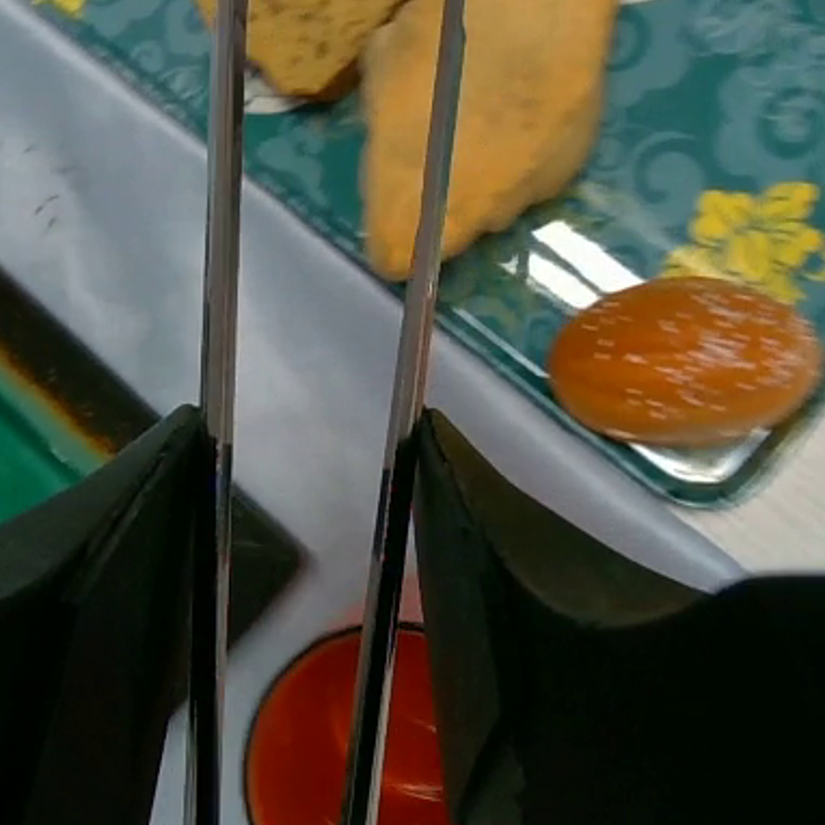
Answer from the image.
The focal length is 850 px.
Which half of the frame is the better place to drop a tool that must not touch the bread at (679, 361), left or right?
left
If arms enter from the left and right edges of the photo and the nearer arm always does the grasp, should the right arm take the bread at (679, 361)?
yes
